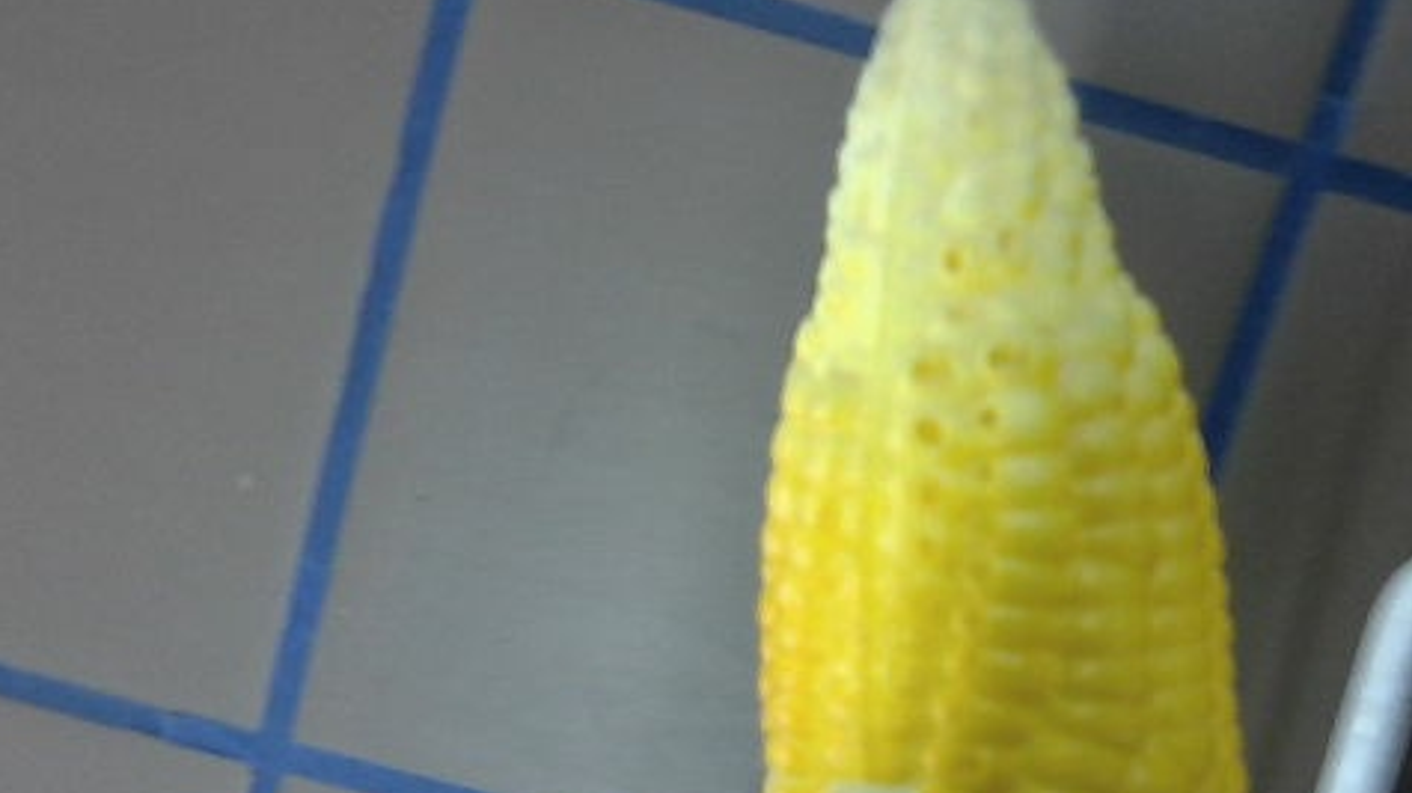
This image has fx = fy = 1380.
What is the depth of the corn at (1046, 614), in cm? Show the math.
Physical size ≈ 4.0 cm
Edge pixels: (761, 631), (1224, 605)
Size in pixels = √((1224 - 761)² + (631 - 605)²) = 464 px
Depth = focal length × physical size / size in pixels = 1380 × 4.0 / 464 = 11.9 cm
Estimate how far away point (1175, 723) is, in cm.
11.3
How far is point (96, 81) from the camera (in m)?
0.38
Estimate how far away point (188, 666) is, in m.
0.40
